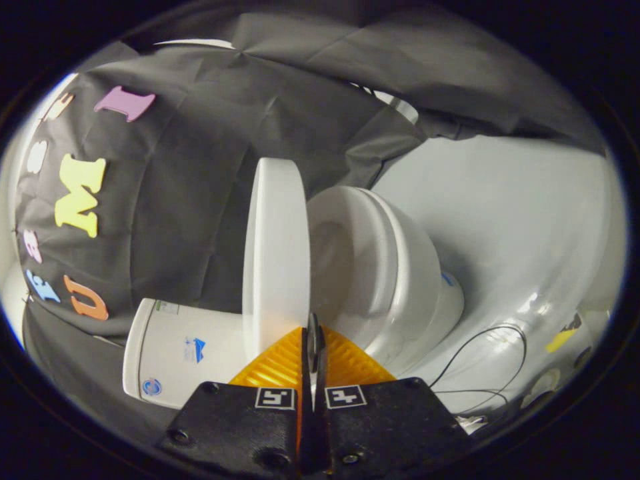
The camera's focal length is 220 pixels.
Comparing how far point x=417, y=126 and the tank at x=179, y=350 are from the camera, the nearer is the tank at x=179, y=350.
Measured in 3D, the distance from the tank at x=179, y=350 to point x=204, y=340 is 8.1 centimeters.
From where the picture was taken, point x=397, y=158 is about 94.9 centimeters away.
